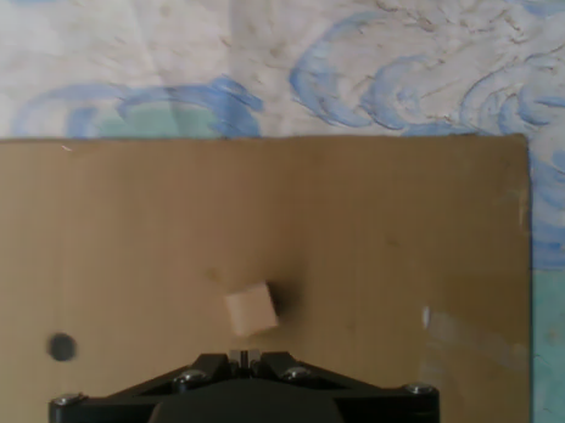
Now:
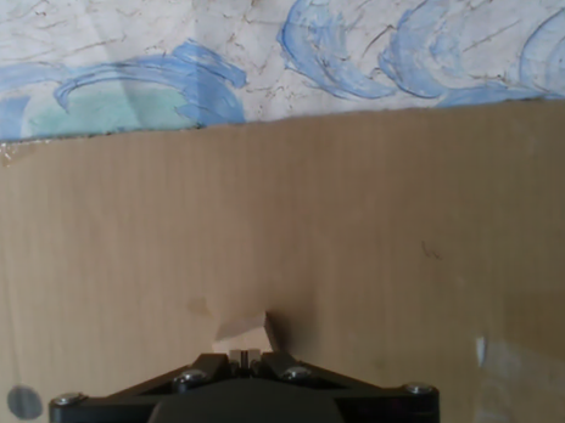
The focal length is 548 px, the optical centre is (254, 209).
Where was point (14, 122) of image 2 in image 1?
[82, 125]
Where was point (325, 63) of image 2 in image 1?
[322, 99]
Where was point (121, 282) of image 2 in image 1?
[156, 253]
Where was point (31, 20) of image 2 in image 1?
[104, 50]
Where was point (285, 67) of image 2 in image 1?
[292, 100]
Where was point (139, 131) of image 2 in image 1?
[179, 139]
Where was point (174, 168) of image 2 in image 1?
[205, 168]
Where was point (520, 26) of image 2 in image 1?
[461, 83]
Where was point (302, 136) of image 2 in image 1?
[302, 150]
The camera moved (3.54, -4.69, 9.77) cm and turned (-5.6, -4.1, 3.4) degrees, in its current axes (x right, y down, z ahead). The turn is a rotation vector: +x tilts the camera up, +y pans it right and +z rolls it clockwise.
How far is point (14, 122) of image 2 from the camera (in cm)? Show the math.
In image 1: (82, 125)
Lens distortion: small
Corrected for the turn = (82, 125) rotated by (5.6, 4.1, -3.4) degrees = (115, 81)
Shift in x = 115 - 14 = 101 px
Pixels from centre = 115 - 254 = -139 px
Depth = (focal length × move right - pixels from centre × move ahead) / shift = (548 × 3.54 - (-139) × 9.77) / 101 = (1939.92 - (-1358.03)) / 101 = 3297.95 / 101 = 32.7 cm
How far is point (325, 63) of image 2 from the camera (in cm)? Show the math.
In image 1: (322, 99)
Lens distortion: small
Corrected for the turn = (322, 99) rotated by (5.6, 4.1, -3.4) degrees = (356, 35)
Shift in x = 356 - 325 = 31 px
Pixels from centre = 356 - 254 = 102 px
Depth = (focal length × move right - pixels from centre × move ahead) / shift = (548 × 3.54 - 102 × 9.77) / 31 = (1939.92 - 996.54) / 31 = 943.38 / 31 = 30.4 cm
